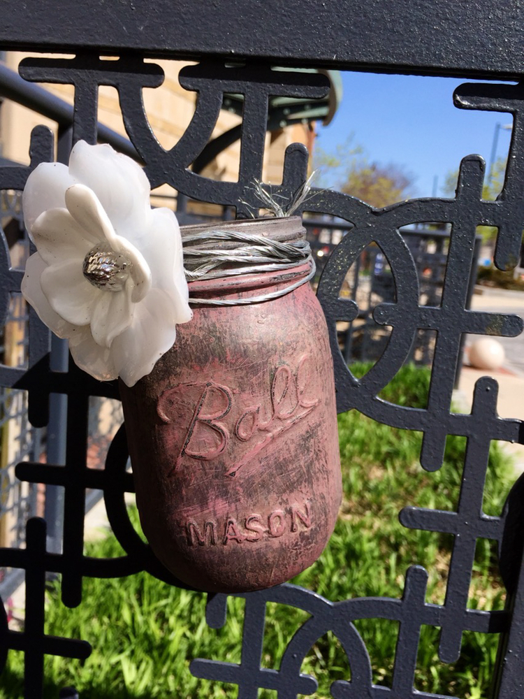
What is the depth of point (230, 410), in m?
0.253
